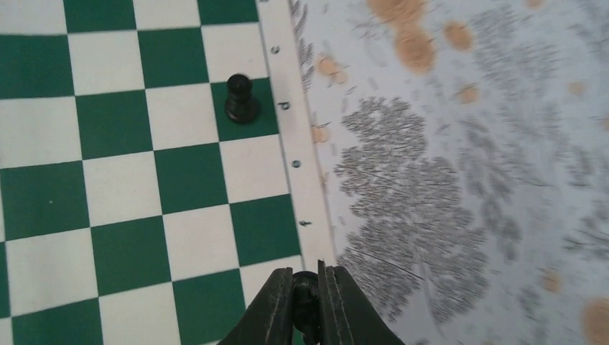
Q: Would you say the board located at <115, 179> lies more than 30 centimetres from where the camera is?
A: no
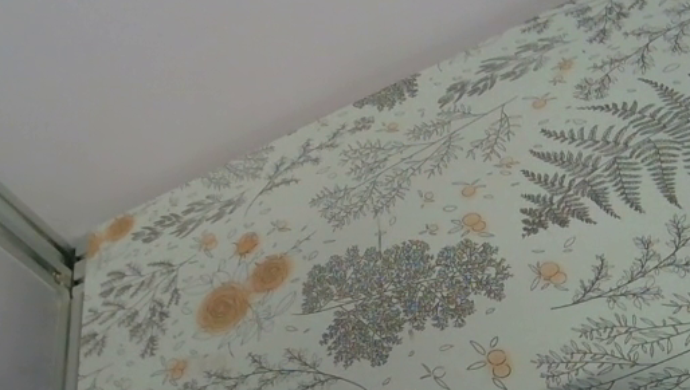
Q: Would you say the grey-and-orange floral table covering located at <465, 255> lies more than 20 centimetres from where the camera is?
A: yes
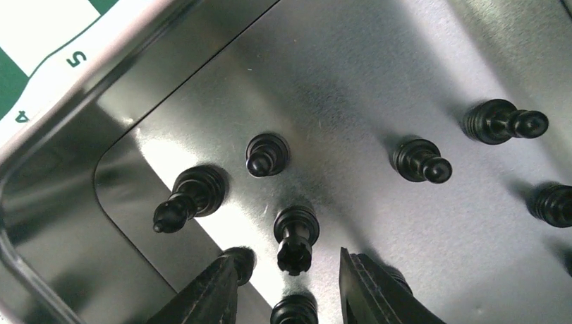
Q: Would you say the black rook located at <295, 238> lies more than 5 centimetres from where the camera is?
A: yes
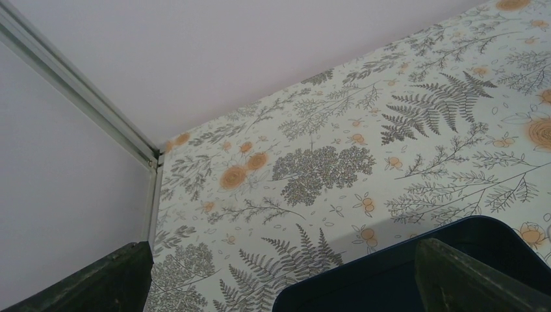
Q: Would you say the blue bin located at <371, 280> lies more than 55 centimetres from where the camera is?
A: no
